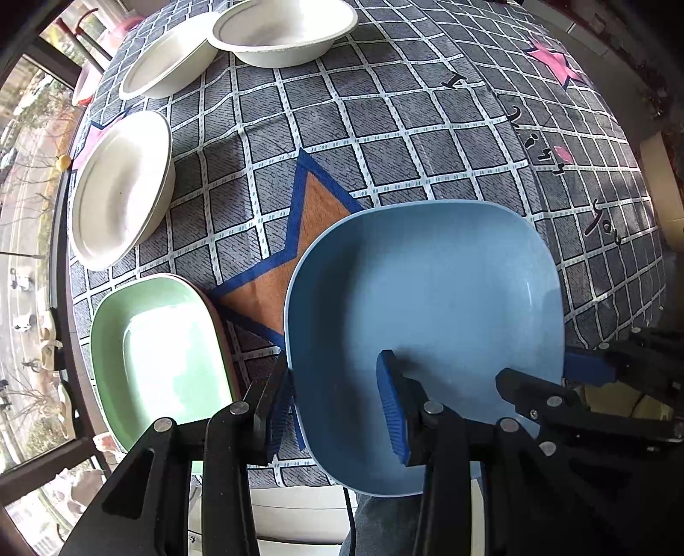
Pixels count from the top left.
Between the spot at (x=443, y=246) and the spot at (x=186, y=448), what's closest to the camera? The spot at (x=186, y=448)
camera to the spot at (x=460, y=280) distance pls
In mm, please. About 135 mm
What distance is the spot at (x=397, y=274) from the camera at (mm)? About 136 mm
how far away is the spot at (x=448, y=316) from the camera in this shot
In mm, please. About 137 mm
